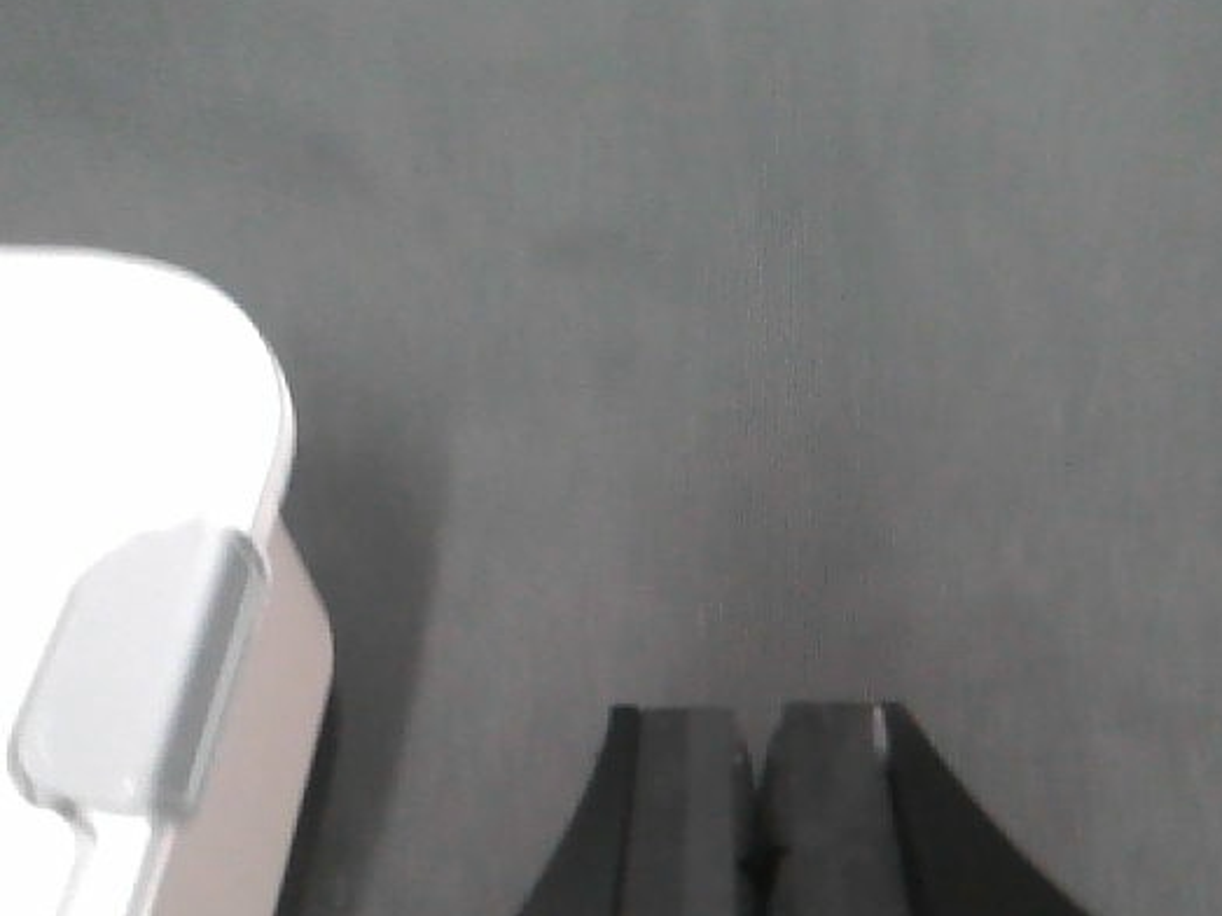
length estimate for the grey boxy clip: 6.5 cm.
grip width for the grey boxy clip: 3.8 cm.
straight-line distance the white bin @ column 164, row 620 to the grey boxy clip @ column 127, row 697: 1.8 cm.
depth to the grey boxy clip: 23.8 cm.
